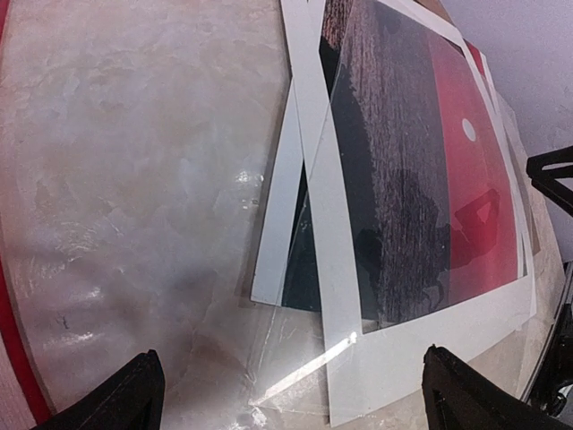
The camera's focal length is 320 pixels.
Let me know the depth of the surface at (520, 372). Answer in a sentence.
The camera is separated from the surface at (520, 372) by 9.8 inches.
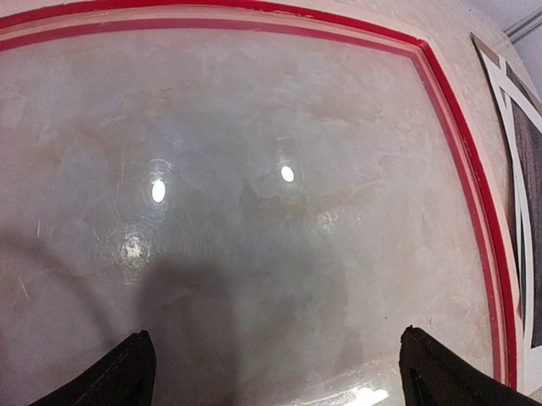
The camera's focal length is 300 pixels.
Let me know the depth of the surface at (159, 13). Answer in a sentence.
The camera is separated from the surface at (159, 13) by 5.1 inches.
